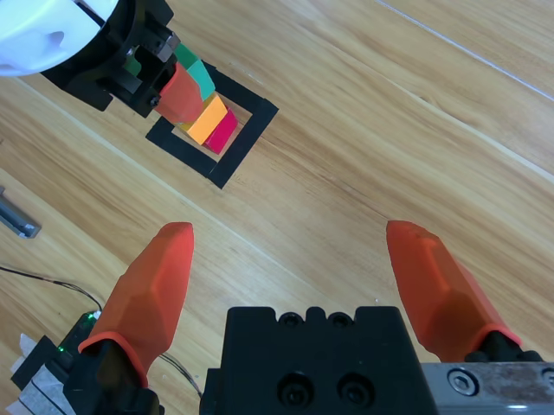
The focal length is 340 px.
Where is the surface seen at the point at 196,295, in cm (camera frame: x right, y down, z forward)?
(-8.0, 8.0, 33.7)

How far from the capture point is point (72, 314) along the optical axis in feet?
1.132

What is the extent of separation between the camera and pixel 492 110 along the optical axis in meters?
0.331

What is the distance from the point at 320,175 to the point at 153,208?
17.4 cm

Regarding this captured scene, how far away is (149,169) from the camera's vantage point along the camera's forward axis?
35.4 centimetres

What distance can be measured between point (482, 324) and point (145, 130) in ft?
1.153

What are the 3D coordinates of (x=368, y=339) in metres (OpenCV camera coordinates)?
(0.021, 0.029, 0.078)

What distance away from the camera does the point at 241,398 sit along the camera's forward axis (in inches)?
2.60

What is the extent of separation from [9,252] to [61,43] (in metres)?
0.329

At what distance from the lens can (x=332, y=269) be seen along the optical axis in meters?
0.329

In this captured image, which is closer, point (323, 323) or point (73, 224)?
point (323, 323)

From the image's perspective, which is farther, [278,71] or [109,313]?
[278,71]

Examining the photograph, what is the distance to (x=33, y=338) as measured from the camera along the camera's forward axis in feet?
1.134

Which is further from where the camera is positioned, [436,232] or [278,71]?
[278,71]

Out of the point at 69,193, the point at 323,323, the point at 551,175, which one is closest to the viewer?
the point at 323,323

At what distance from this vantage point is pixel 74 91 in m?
0.161

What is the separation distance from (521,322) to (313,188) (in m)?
0.230

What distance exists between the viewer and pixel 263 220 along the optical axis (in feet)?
1.114

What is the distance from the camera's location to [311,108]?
347mm

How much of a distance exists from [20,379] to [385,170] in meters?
0.425

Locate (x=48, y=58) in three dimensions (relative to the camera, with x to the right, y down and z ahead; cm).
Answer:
(-8.4, -5.8, 12.4)

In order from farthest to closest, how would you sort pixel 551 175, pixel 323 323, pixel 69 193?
pixel 69 193 > pixel 551 175 > pixel 323 323

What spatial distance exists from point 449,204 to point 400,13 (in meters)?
0.205
